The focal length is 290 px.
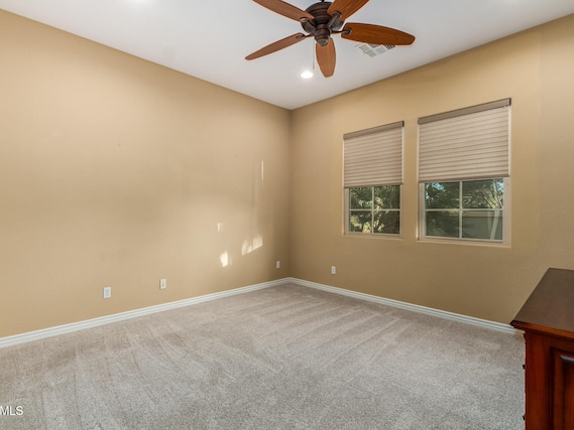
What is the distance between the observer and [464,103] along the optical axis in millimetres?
3401

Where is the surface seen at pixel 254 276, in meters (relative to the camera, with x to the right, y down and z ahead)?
(-0.52, 0.98, 4.68)

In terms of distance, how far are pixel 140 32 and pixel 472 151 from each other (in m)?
3.75

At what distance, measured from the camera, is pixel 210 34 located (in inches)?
118

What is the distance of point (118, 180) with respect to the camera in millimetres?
3231

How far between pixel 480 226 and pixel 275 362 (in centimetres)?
266

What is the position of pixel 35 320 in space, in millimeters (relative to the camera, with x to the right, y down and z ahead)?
(-2387, 1005, 2689)

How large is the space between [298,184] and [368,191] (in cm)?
128

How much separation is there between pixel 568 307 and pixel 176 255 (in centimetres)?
356

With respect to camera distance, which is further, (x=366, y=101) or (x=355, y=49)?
(x=366, y=101)

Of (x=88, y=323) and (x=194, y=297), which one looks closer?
(x=88, y=323)

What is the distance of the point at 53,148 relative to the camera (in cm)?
280

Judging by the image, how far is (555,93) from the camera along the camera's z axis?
2.89 m

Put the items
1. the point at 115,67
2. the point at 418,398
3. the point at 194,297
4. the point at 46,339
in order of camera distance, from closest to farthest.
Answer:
the point at 418,398
the point at 46,339
the point at 115,67
the point at 194,297

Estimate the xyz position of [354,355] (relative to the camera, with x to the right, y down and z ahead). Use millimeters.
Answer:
(568, 1198, 2524)

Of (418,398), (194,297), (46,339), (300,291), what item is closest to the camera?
(418,398)

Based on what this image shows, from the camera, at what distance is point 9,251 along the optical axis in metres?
2.57

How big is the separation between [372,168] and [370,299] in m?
1.83

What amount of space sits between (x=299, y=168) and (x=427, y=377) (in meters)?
3.59

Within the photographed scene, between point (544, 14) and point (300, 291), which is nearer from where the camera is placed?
point (544, 14)

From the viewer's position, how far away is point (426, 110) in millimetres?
3675

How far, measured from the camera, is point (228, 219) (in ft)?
14.1

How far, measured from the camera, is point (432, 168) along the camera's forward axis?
12.0 ft
